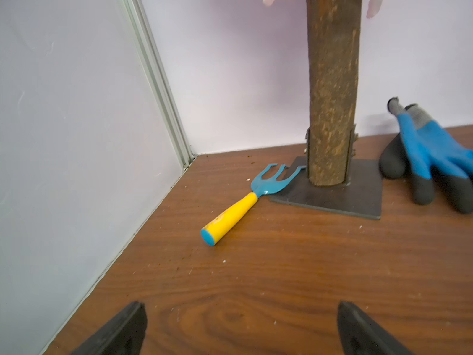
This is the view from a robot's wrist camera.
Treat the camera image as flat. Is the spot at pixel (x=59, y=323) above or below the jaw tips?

below

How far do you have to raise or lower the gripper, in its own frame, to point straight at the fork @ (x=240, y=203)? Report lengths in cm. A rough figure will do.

down by 6

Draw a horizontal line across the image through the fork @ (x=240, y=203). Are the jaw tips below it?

yes

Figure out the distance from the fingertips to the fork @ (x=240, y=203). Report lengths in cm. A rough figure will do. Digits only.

21

